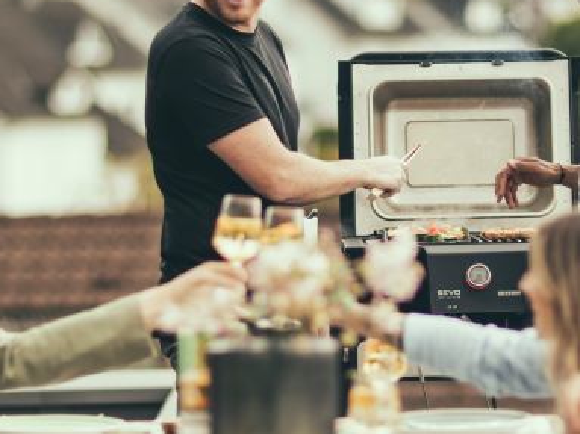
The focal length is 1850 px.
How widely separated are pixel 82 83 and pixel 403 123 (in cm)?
4763

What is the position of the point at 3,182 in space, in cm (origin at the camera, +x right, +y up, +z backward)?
(-716, 88, -4644)

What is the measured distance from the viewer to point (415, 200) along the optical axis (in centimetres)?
433

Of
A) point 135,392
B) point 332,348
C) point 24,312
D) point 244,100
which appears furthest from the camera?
point 24,312

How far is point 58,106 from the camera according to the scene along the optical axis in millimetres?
50256

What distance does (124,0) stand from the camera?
198 ft

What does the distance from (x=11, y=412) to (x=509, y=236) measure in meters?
2.02

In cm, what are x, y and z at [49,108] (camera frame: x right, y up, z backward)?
(-644, 292, -4958)

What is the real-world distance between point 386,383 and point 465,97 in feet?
6.09

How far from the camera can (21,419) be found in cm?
293

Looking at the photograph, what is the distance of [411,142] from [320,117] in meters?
52.2

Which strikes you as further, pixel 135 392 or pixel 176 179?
pixel 135 392

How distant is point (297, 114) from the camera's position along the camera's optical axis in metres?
3.81

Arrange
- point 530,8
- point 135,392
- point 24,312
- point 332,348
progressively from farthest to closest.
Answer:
1. point 530,8
2. point 24,312
3. point 135,392
4. point 332,348

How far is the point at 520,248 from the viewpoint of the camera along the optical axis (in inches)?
149

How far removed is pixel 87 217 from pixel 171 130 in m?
11.5

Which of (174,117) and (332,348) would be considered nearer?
(332,348)

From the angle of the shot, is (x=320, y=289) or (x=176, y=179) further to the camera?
(x=176, y=179)

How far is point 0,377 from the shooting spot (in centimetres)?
262

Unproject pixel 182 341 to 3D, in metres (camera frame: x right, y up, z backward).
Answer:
(-0.13, -0.15, -2.30)

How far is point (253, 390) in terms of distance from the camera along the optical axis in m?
2.09

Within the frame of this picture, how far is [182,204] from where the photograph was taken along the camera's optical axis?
11.5 ft

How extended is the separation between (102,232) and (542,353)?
39.2 feet
